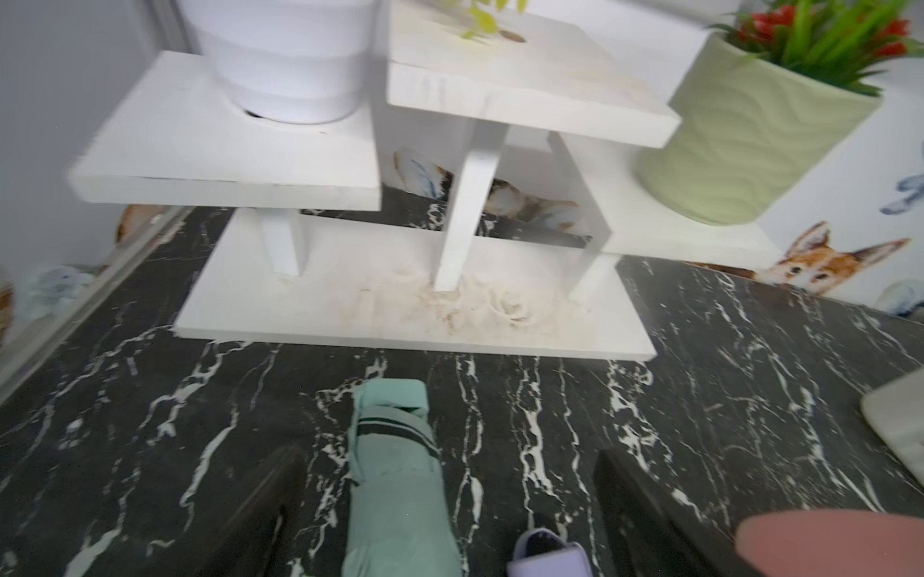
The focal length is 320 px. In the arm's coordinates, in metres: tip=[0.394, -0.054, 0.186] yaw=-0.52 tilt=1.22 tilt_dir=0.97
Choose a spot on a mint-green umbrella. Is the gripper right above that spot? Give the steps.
Mint-green umbrella: pixel (400, 475)
Going straight down, the gripper lands at: (406, 530)
Error right in the image ≈ -0.007 m
Error up in the image ≈ 0.026 m
Image right, in the arm's axes = (cos(yaw), sin(yaw)) = (cos(-0.52), sin(-0.52)) = (0.868, -0.497)
Image up, in the arm's axes = (-sin(yaw), cos(yaw)) = (0.497, 0.868)
Move = error right × image right + error up × image up = -0.007 × (0.868, -0.497) + 0.026 × (0.497, 0.868) = (0.007, 0.026) m
Goal = tip + move = (0.394, -0.054) + (0.007, 0.026) = (0.401, -0.028) m
Distance to move = √(0.007² + 0.026²) = 0.027 m
Lined up (within 0.02 m)? 0.027 ≥ 0.02, so no
